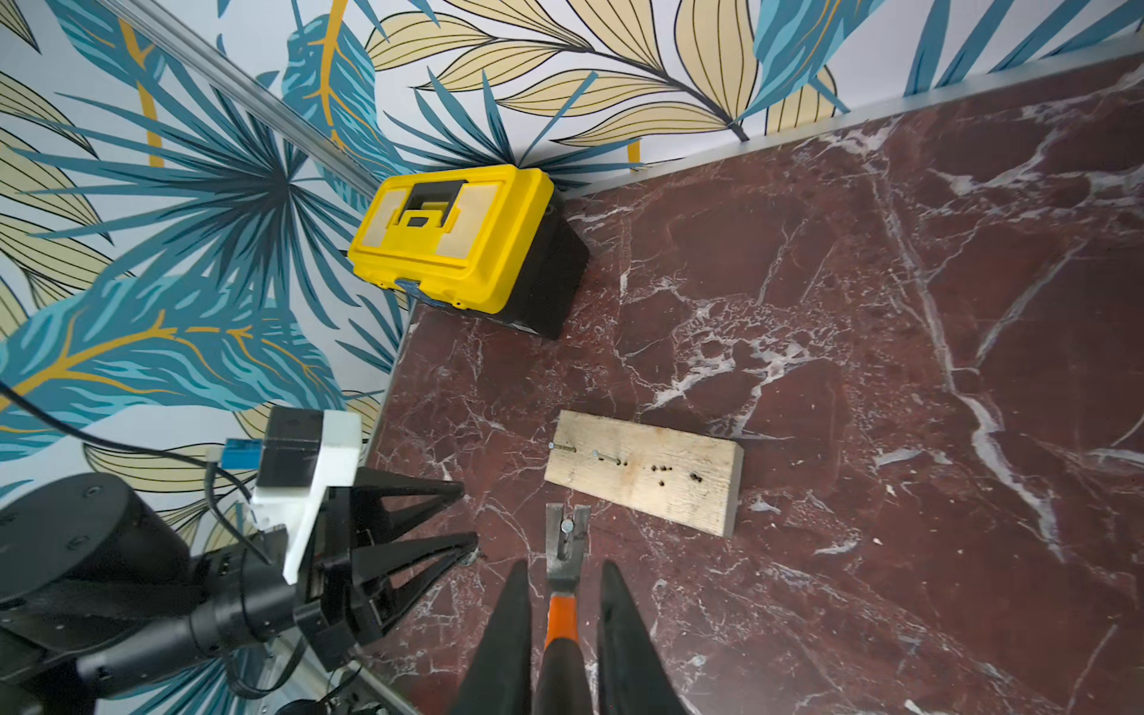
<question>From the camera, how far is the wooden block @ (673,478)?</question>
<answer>about 15.3 inches</answer>
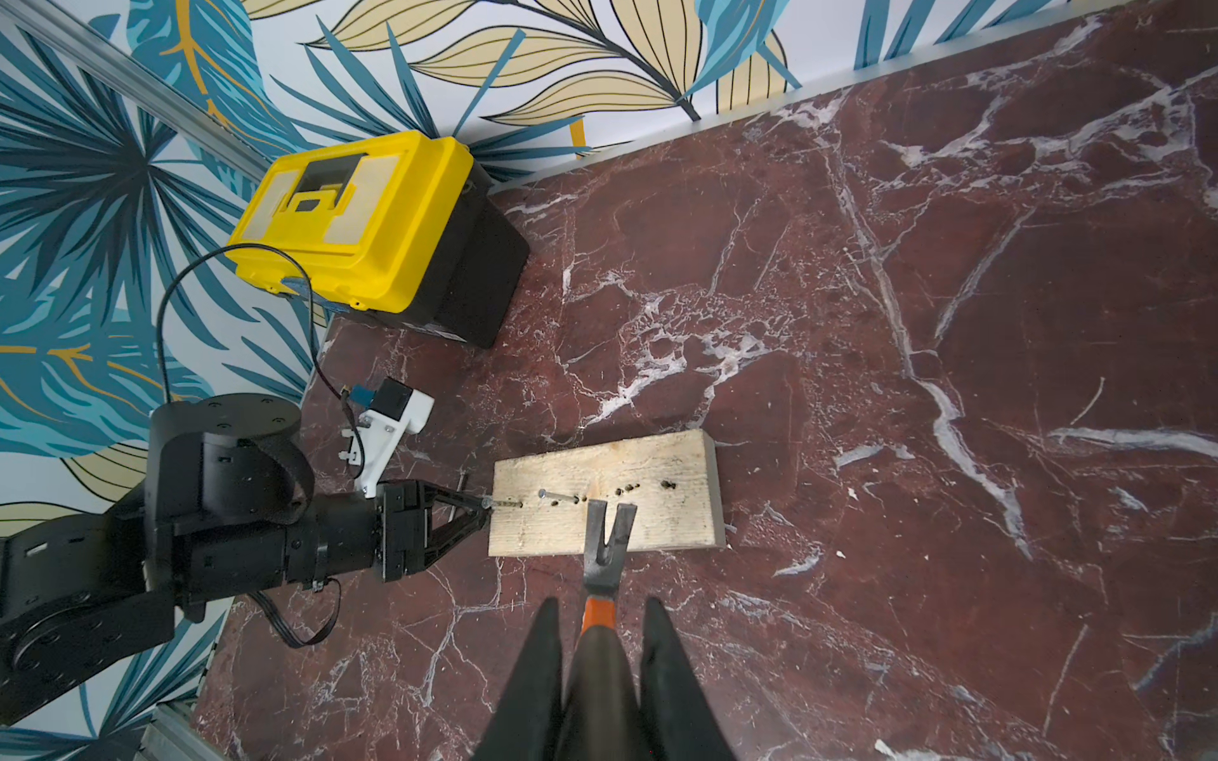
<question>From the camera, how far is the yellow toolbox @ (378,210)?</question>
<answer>about 15.3 inches</answer>
